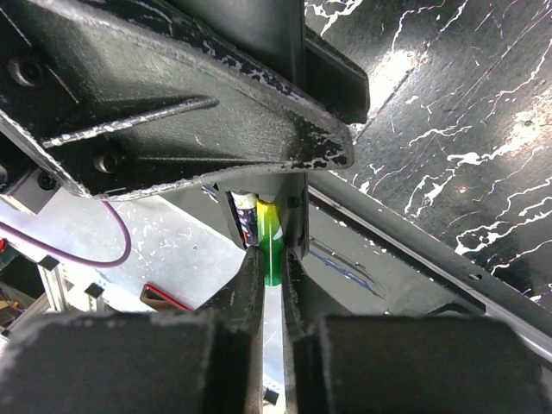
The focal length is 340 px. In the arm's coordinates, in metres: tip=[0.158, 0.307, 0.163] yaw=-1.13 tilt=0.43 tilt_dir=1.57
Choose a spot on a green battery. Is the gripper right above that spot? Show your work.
Green battery: pixel (271, 235)
Going straight down, the gripper lands at: (353, 116)
Error right in the picture ≈ 0.000 m
Error up in the picture ≈ 0.017 m, ignoring height (the point only appears below the landing spot because of the viewpoint)
Picture right, in the arm's axes = (cos(yaw), sin(yaw)) = (cos(-1.13), sin(-1.13)) = (0.427, -0.904)
Picture up, in the arm's axes = (-sin(yaw), cos(yaw)) = (0.904, 0.427)
Move = error right × picture right + error up × picture up = 0.000 × (0.427, -0.904) + 0.017 × (0.904, 0.427) = (0.015, 0.007) m
New position = tip + move = (0.158, 0.307) + (0.015, 0.007) = (0.173, 0.314) m
Length of the move = √(0.015² + 0.007²) = 0.017 m
Lined up (within 0.02 m)? 0.017 < 0.02, so yes
